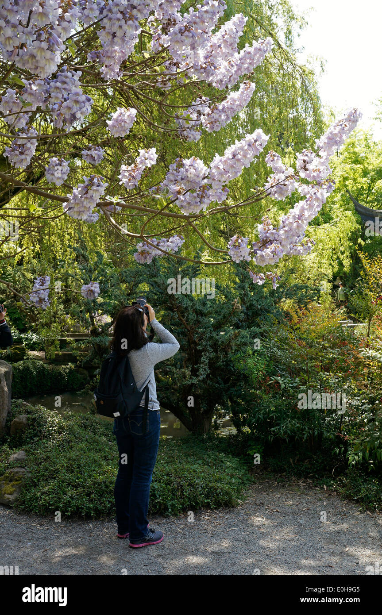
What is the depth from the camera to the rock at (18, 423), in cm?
628.5
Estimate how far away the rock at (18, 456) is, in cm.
551.6
